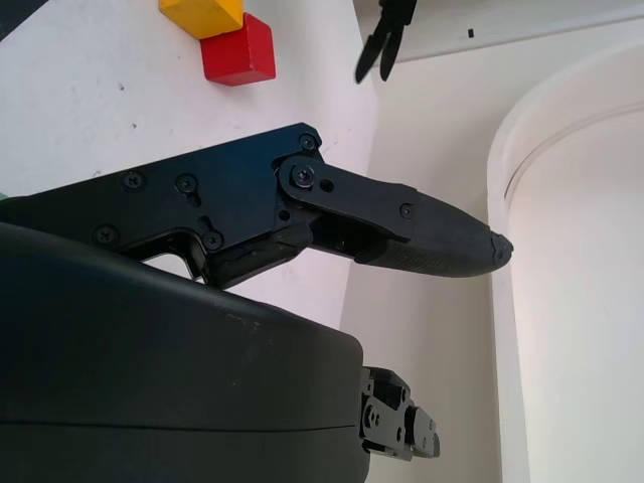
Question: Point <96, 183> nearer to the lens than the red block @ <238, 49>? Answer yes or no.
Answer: Yes

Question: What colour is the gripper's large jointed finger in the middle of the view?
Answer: The finger is black.

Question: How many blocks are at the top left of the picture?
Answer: There are two blocks.

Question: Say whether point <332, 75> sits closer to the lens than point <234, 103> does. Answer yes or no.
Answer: No

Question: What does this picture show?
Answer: A black robotic gripper with jointed fingers is seen close up over a white surface with a couple of colourful blocks, next to a white rounded object.

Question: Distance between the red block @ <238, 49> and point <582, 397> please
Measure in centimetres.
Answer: 78.8

